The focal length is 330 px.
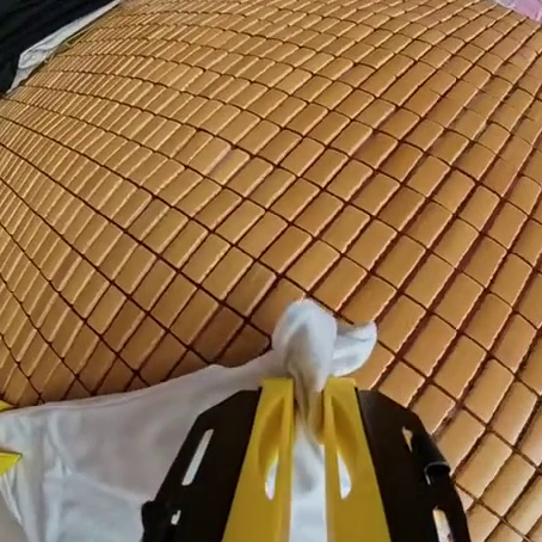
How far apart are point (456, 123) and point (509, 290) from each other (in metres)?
0.173

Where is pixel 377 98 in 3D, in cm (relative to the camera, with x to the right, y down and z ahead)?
(10.0, -17.9, 31.7)

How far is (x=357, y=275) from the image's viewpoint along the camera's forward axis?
240 millimetres

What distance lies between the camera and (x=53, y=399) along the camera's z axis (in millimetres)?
255

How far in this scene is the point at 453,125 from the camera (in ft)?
0.935

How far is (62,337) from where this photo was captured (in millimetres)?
278

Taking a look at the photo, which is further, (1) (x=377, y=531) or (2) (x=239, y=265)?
(2) (x=239, y=265)

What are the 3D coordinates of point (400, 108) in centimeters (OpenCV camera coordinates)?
(11.9, -16.7, 30.5)

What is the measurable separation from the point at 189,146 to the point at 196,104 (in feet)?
0.221

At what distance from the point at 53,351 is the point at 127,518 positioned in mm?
169

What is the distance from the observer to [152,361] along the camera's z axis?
0.246 m

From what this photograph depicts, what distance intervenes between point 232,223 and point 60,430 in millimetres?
224

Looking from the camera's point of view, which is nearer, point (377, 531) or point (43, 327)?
point (377, 531)

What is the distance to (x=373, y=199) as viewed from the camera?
10.46 inches

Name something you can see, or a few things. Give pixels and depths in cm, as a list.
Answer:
- shirt [100, 475]: 20.7 cm

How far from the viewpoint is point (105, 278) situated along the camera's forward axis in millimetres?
290

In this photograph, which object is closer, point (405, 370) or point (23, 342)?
point (405, 370)

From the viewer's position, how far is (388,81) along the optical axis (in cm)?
32.4
